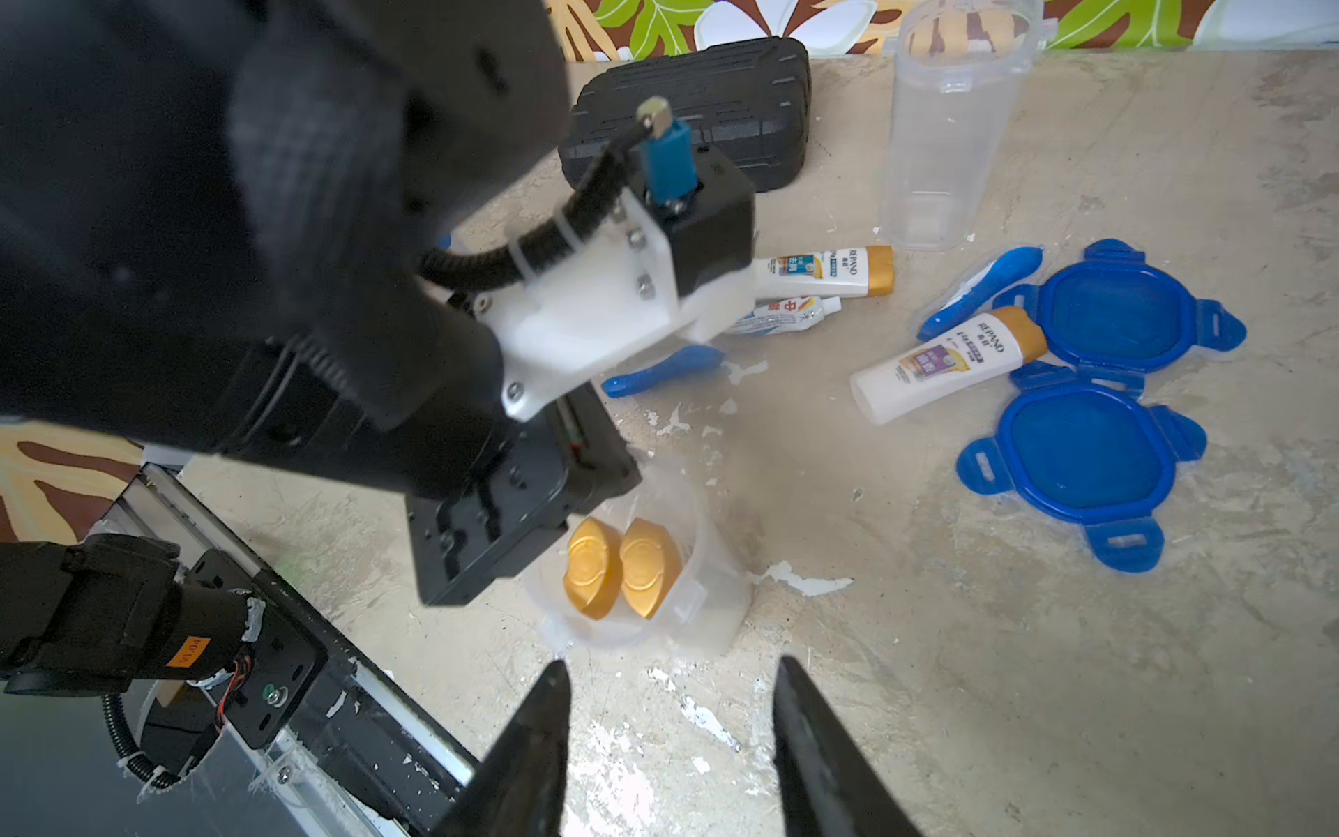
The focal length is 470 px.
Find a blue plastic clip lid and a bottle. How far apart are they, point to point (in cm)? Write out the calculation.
Blue plastic clip lid: at (1118, 315), depth ≈ 31.2 cm
Bottle: at (997, 341), depth ≈ 30.9 cm
Offset in the image plane ≈ 8.4 cm
Depth offset = 31.2 - 30.9 = 0.3 cm
Distance = √(offset in the image plane² + depth offset²) = √(8.4² + 0.3²) = 8.4 cm
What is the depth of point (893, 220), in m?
0.377
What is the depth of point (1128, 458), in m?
0.273
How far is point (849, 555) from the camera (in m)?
0.301
